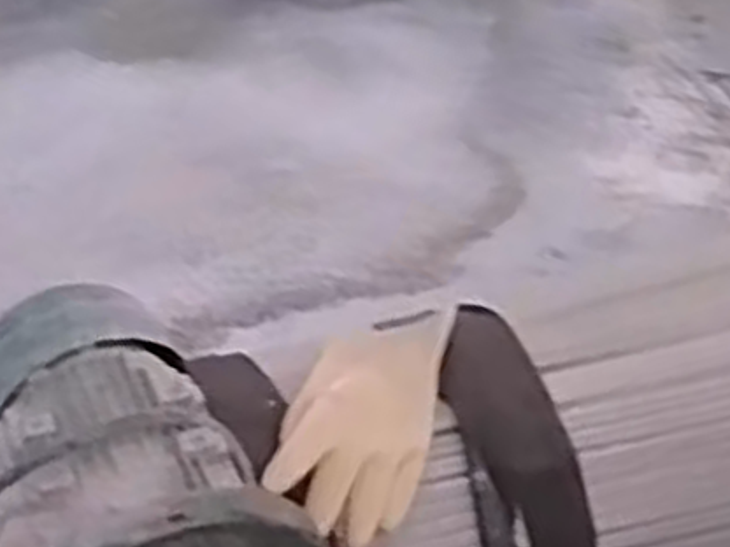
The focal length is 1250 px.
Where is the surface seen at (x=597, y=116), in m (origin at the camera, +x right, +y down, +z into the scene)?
(0.468, -0.321, 2.579)

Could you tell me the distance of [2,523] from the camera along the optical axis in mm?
701

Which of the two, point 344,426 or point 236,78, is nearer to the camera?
point 344,426

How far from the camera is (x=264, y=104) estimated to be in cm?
254.3

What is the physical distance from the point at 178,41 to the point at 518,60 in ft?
2.46

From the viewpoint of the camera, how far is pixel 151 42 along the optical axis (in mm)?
2722

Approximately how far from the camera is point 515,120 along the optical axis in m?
2.51

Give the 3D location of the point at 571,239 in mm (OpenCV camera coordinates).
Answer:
(358, -62, 2242)

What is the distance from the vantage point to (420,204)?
2.29 m

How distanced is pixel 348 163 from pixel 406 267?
28.0 cm

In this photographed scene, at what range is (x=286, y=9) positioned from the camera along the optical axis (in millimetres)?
2805

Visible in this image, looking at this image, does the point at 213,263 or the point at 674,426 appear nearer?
the point at 674,426

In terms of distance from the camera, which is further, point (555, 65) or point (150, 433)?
point (555, 65)

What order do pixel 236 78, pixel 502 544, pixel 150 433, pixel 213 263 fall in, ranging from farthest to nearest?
pixel 236 78 → pixel 213 263 → pixel 502 544 → pixel 150 433

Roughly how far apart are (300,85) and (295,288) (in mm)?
598

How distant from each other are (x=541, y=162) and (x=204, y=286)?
27.55 inches

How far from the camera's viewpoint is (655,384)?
1.01 metres

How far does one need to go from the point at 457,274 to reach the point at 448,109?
43.4 centimetres

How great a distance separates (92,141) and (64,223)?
10.99 inches

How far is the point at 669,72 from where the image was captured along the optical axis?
2.77 metres

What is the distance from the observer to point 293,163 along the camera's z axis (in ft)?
7.85

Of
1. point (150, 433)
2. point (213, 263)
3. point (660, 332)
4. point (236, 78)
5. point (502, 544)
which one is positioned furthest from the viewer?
point (236, 78)

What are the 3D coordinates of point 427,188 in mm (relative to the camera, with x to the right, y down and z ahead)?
(112, -157, 2313)
